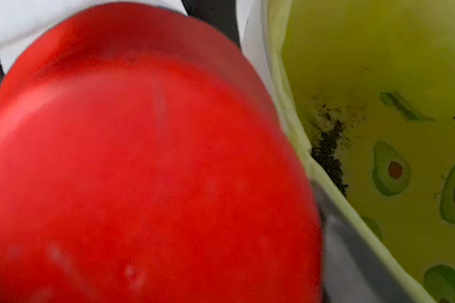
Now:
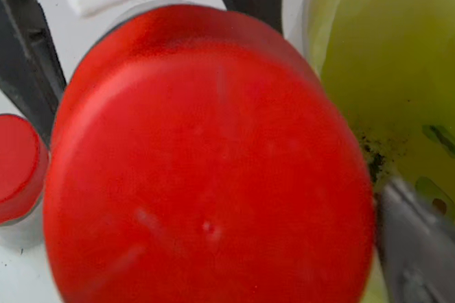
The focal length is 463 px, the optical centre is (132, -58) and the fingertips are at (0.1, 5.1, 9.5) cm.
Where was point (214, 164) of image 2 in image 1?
[138, 197]
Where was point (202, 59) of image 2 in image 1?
[130, 81]
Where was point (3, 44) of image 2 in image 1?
out of view
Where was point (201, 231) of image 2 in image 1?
[122, 275]
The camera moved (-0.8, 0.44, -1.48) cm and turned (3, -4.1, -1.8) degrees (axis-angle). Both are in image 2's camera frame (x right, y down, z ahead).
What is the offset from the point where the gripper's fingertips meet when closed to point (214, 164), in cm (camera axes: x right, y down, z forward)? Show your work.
Match in image 1: (138, 197)
Lens distortion: small
Without the rotation = (138, 197) rotated by (-3, 4.1, 1.8) degrees = (163, 231)
Shift in y = 231 − 164 = 67 px
Pixels from centre = 231 − (-58) = 289 px
Depth = (focal length × move down − pixels from centre × move ahead) ÷ shift = (463 × 0.44 − 289 × (-1.48)) ÷ 67 = (203.72 − (-427.72)) ÷ 67 = 631.44 ÷ 67 = 9.4 cm
Right of the camera ≈ 1.7 cm
Down from the camera ≈ 4.2 cm
Offset = (right, down, depth) − fingertips = (1.7, 4.2, 9.4) − (0.1, 5.1, 9.5) = (1.6, -0.9, -0.1) cm
Would closing now pinch that exact spot? yes
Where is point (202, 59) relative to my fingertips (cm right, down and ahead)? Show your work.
Match in image 1: (130, 81)
Lens distortion: small
Without the rotation = (130, 81) rotated by (-3, 4.1, 1.8) degrees = (159, 109)
Shift in y = 109 − 59 = 50 px
Pixels from centre = 109 − (-58) = 167 px
Depth = (focal length × move down − pixels from centre × move ahead) ÷ shift = (463 × 0.44 − 167 × (-1.48)) ÷ 50 = (203.72 − (-247.16)) ÷ 50 = 450.88 ÷ 50 = 9.0 cm
Right of the camera ≈ 1.3 cm
Down from the camera ≈ 2.1 cm
Offset = (right, down, depth) − fingertips = (1.3, 2.1, 9.0) − (0.1, 5.1, 9.5) = (1.2, -3.0, -0.5) cm
Would closing now pinch that exact spot? no
